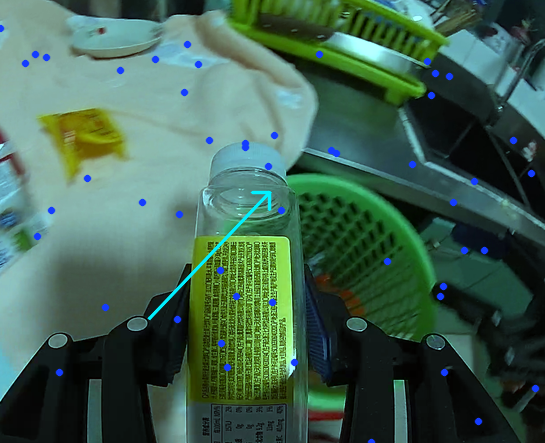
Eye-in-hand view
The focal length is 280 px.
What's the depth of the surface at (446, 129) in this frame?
About 73.4 cm from the camera.

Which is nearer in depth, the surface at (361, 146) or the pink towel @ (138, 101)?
The pink towel @ (138, 101) is nearer the lens.

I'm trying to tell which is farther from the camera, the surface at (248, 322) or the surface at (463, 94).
The surface at (463, 94) is the farther one.

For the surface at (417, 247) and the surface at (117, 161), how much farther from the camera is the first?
Around 9.0 cm, I think.

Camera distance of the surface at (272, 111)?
Its depth is about 33.0 cm.

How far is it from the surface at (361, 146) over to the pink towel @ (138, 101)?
29.9 cm or so.

